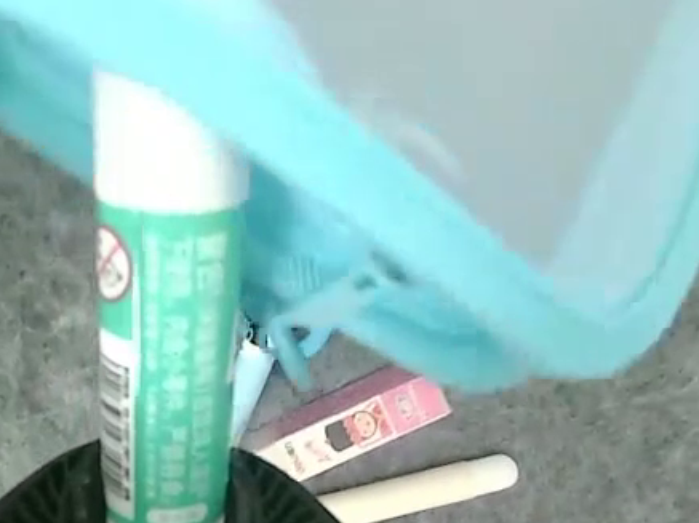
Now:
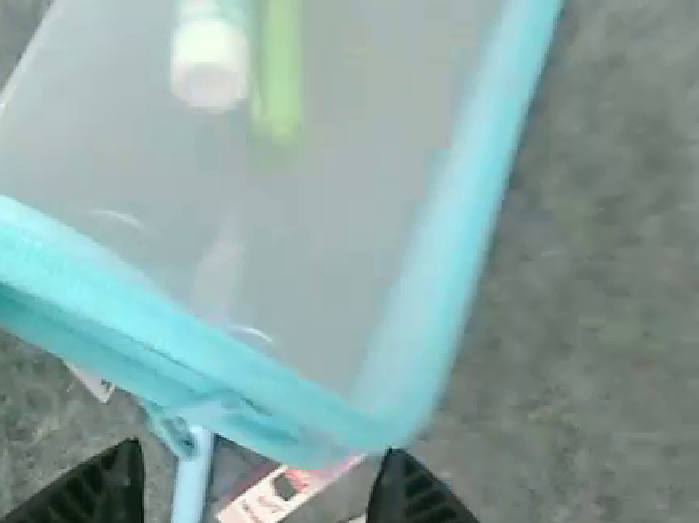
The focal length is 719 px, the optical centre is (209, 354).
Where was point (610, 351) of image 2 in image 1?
out of view
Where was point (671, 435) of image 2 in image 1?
out of view
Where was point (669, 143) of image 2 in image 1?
out of view
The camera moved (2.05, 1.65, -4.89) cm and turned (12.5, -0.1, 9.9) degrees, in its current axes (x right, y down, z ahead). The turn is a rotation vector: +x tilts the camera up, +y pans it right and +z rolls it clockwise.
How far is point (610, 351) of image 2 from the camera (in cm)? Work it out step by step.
Match in image 1: out of view, so can't triangulate
Depth: about 25.9 cm
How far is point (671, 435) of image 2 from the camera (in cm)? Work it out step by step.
Match in image 1: out of view, so can't triangulate
Depth: about 26.5 cm
